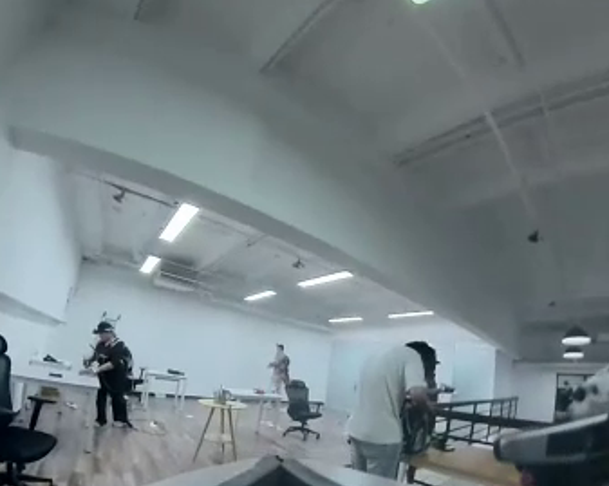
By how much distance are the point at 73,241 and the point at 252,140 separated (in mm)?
4288

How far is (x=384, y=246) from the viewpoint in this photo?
2468 mm

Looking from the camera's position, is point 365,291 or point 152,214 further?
point 365,291

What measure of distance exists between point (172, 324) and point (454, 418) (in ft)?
20.398

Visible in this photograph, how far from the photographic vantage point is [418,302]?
3.048 meters

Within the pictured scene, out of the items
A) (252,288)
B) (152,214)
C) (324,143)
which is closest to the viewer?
(324,143)

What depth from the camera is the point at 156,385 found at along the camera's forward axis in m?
5.351

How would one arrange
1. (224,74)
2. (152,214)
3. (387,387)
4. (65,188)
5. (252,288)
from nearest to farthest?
(387,387), (224,74), (65,188), (152,214), (252,288)

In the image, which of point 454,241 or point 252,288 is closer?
point 454,241

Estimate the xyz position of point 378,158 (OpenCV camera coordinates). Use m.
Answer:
(0.721, -0.847, 2.752)

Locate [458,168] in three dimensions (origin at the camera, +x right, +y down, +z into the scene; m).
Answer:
(1.687, -0.883, 2.975)

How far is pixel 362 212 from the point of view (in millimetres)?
2370

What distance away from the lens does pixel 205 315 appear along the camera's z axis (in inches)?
258.44

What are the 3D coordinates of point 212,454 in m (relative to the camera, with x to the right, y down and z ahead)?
(-1.128, 2.566, 2.565)

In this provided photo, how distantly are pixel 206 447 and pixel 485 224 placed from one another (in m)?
5.102

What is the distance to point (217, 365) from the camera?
6093mm

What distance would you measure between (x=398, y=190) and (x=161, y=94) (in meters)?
2.261

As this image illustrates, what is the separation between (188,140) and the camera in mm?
1514

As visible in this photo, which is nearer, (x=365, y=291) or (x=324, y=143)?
(x=324, y=143)

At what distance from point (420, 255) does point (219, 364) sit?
548.2cm

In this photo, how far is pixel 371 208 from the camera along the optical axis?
97.27 inches

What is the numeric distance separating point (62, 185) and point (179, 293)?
4.300 metres

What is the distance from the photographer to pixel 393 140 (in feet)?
9.079
